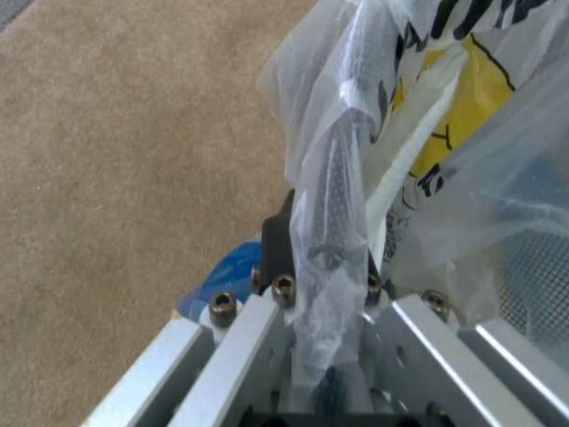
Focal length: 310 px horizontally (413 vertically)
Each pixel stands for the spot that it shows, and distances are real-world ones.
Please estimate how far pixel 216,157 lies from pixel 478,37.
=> 360 mm
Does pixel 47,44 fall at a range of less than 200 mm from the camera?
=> Nope
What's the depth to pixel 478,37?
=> Looks like 134 mm.
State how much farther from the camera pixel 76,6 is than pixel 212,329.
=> Approximately 364 mm.
